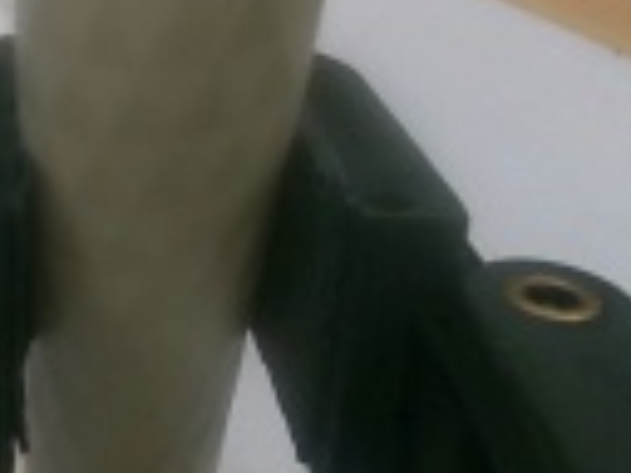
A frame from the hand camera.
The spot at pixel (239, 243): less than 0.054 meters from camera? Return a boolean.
false
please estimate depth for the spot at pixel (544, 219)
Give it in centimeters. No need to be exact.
I'd say 37 centimeters.
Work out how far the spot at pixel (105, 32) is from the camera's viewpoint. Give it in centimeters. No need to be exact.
About 7 centimeters from the camera.
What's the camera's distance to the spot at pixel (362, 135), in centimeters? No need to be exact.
Close to 9 centimeters.
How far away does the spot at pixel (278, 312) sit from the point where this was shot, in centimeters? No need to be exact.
9 centimeters.
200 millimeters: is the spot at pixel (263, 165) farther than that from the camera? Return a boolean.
false
